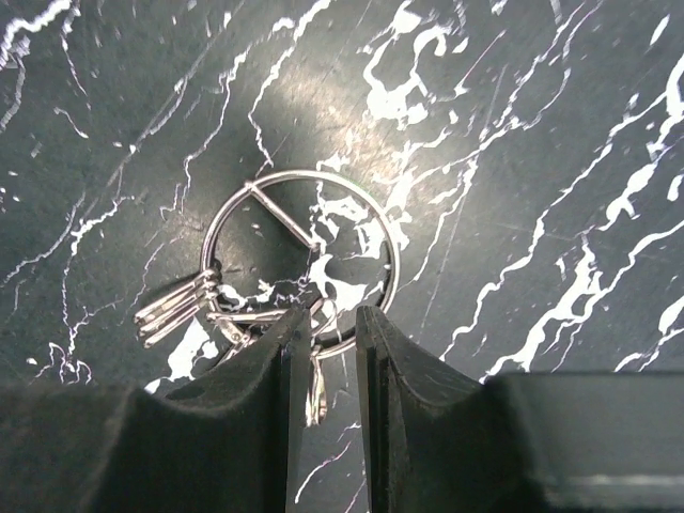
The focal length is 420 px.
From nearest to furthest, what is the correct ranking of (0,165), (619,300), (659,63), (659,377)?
(659,377)
(0,165)
(659,63)
(619,300)

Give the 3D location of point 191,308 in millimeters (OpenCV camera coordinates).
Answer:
(-64, 20, 178)

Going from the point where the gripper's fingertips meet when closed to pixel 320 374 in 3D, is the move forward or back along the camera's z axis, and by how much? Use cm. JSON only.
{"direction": "forward", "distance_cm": 4.5}

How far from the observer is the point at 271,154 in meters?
0.17

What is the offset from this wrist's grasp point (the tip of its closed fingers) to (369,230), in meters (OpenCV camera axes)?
(0.019, -0.030, 0.030)

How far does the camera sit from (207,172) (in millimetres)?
165

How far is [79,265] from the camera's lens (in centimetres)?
16.8

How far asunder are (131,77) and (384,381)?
0.14 metres

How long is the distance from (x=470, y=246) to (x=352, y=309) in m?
0.06

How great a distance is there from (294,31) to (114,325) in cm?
13.9

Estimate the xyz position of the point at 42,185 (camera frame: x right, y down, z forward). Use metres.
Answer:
(-0.114, -0.029, 0.158)

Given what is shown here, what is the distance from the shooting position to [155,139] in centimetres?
15.9

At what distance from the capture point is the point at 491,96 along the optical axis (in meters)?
0.17

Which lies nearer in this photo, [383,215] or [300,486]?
[383,215]

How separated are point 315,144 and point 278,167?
1.7 centimetres

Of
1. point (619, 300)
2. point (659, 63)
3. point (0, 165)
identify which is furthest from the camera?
point (619, 300)

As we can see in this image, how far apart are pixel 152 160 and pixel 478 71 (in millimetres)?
133

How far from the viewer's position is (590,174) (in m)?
0.19

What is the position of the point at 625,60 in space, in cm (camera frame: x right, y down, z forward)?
(11.8, -8.4, 17.4)

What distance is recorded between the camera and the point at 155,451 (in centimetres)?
3.4

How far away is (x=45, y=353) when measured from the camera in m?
0.18

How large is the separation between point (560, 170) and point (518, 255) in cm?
4.1

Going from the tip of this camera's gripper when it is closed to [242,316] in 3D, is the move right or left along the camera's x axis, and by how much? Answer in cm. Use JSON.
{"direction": "left", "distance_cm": 3.4}

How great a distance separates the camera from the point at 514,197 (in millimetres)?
184

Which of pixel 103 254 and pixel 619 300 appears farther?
pixel 619 300

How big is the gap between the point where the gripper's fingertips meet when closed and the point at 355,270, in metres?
0.04

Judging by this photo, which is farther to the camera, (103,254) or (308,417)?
(308,417)
